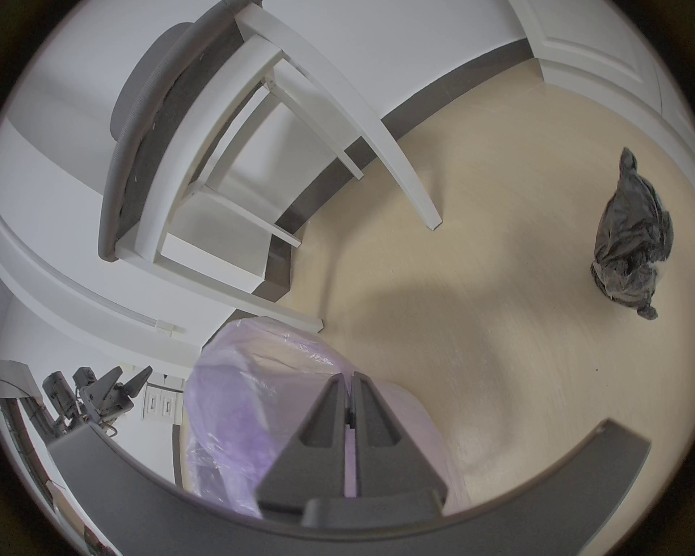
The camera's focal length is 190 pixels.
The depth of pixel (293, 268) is 0.647 meters.
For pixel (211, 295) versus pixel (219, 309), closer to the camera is pixel (211, 295).
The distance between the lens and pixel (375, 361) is 0.309 meters.
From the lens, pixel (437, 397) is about 0.221 meters away.
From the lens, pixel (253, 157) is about 0.506 meters away.
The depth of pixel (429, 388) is 0.233 meters.
